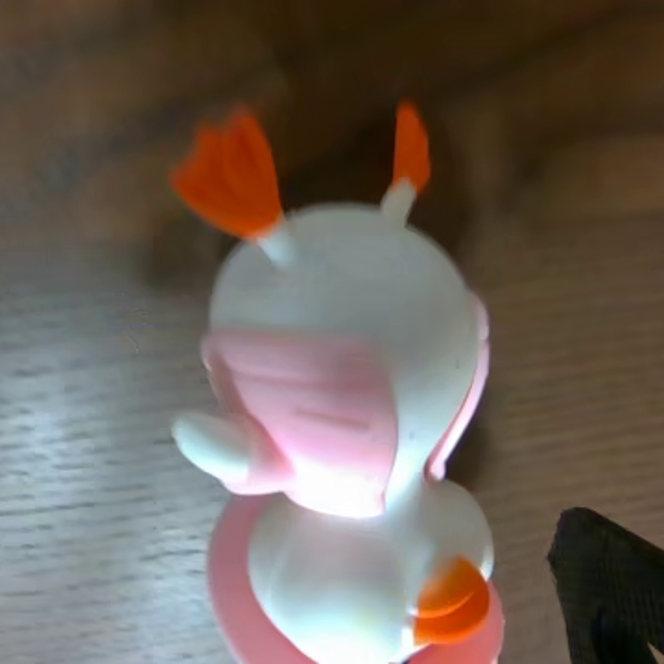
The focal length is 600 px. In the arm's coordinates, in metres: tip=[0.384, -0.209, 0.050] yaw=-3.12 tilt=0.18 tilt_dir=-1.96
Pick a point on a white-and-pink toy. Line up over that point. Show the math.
White-and-pink toy: at (347, 342)
Spot straight below the gripper: (259, 497)
Gap right in the picture ≈ 0.016 m
Gap up in the picture ≈ 0.029 m
Picture right, in the arm's axes = (cos(yaw), sin(yaw)) = (cos(-3.12), sin(-3.12)) = (-1.000, -0.022)
Picture up, in the arm's axes = (-sin(yaw), cos(yaw)) = (0.022, -1.000)
Move = gap right × picture right + gap up × picture up = 0.016 × (-1.000, -0.022) + 0.029 × (0.022, -1.000) = (-0.015, -0.029) m
Target = tip + move = (0.384, -0.209) + (-0.015, -0.029) = (0.369, -0.238) m
Distance to move = √((-0.015)² + (-0.029)²) = 0.033 m
Already lined up (within 0.02 m)? 0.033 ≥ 0.02, so no
